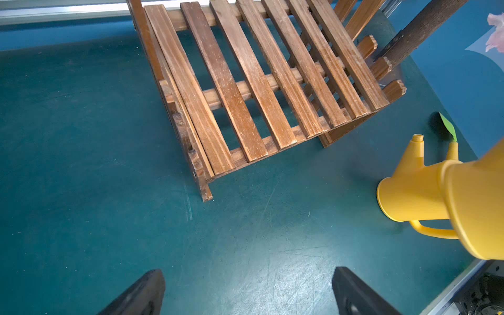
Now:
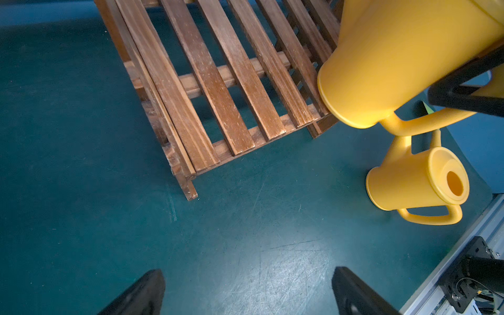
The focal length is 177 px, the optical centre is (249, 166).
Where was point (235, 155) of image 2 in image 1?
[250, 162]
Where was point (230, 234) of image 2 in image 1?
[241, 235]
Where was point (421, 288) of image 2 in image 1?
[434, 303]
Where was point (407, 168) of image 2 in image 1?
[419, 180]
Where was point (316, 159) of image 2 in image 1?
[327, 168]
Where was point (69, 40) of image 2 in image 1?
[106, 55]
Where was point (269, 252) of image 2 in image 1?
[277, 255]
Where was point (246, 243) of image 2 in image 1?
[256, 245]
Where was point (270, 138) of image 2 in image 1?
[282, 147]
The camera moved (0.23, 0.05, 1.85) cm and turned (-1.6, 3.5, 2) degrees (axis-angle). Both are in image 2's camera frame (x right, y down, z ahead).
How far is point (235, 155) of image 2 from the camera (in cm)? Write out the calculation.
In image 1: (250, 162)
Lens distortion: small
With the camera's turn undone = (250, 162) rotated by (1.6, -3.5, -2) degrees = (239, 157)
Disparity in x = 239 - 235 = 4 px, too small to triangulate
Depth ~ 16.4 cm
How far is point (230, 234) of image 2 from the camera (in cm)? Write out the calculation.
In image 1: (241, 235)
Lens distortion: small
With the camera's turn undone = (241, 235) rotated by (1.6, -3.5, -2) degrees = (233, 230)
Disparity in y = 230 - 234 = -4 px, too small to triangulate
Depth ~ 28.7 cm
